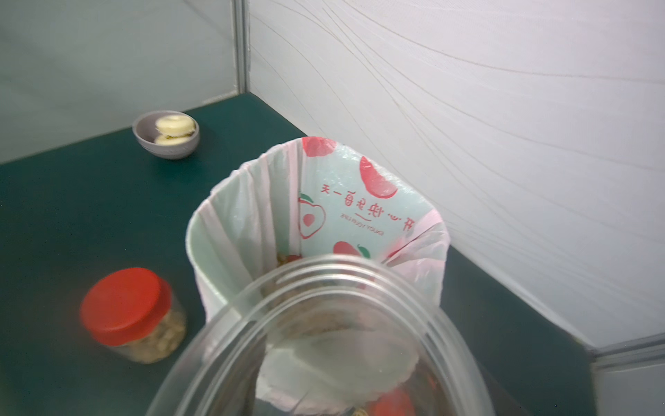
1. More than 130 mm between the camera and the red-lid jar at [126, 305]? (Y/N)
Y
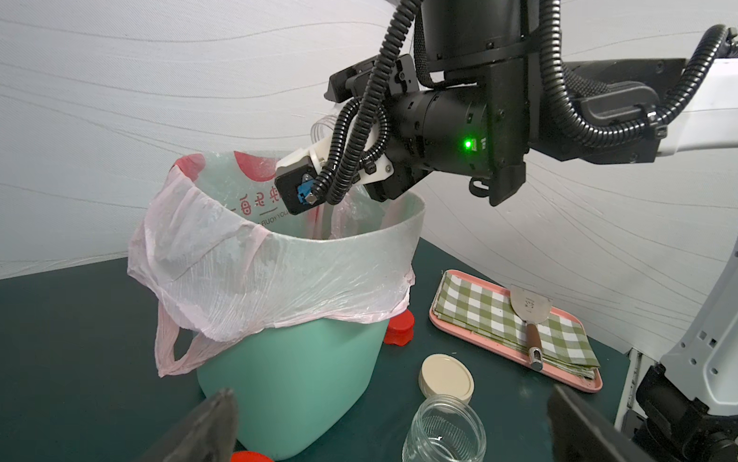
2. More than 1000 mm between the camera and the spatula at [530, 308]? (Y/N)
N
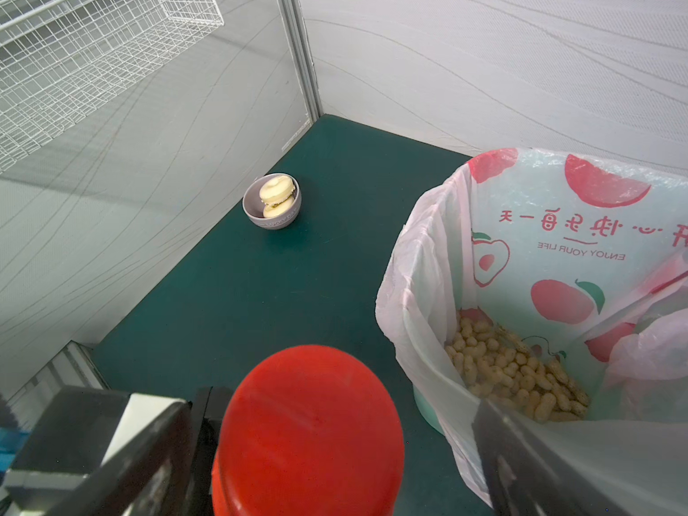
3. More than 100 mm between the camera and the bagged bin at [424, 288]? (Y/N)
Y
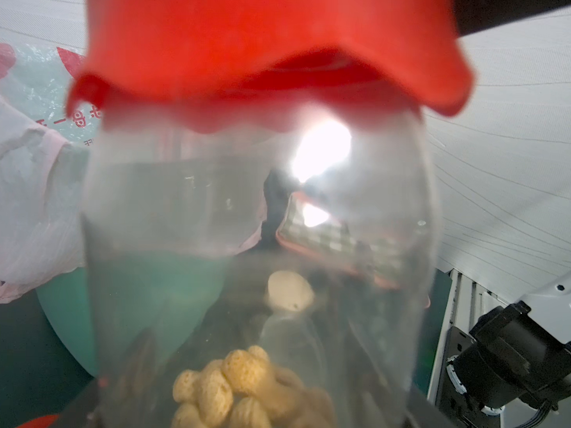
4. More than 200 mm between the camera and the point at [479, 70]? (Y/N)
Y
